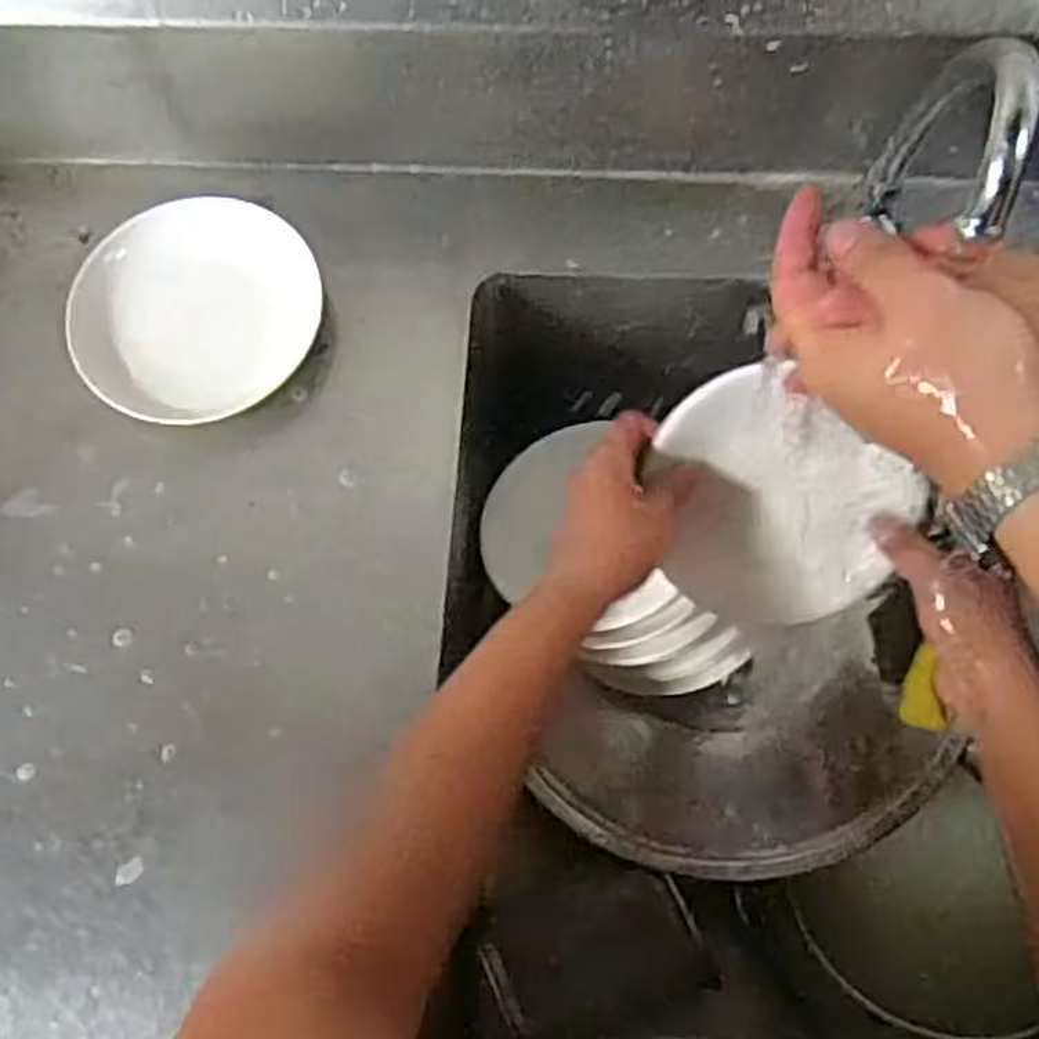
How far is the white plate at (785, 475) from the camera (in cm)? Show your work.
Opposite edges: (668, 415), (876, 591)
Physical size: about 14.6 cm
Size in pixels = sqrt((876 - 668)^2 + (591 - 415)^2) = 272 px
Focal length: about 990 px
Distance = focal length * physical size / size in pixels = 990 * 14.6 / 272 = 53.1 cm
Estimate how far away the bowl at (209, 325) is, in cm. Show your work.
Opposite edges: (66, 309), (324, 309)
Physical size: about 15.3 cm
Size in pixels = 324 - 66 = 258 px
Distance = focal length * physical size / size in pixels = 990 * 15.3 / 258 = 58.7 cm
